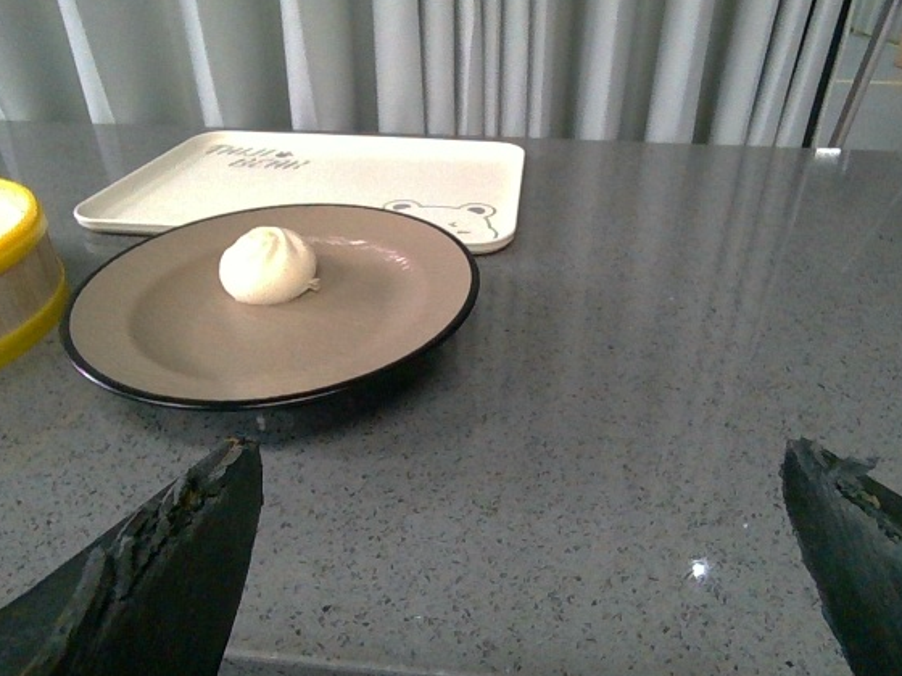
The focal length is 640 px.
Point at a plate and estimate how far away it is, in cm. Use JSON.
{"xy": [153, 329], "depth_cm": 35.4}
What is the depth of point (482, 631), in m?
0.232
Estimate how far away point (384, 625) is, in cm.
23.4
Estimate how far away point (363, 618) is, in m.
0.236
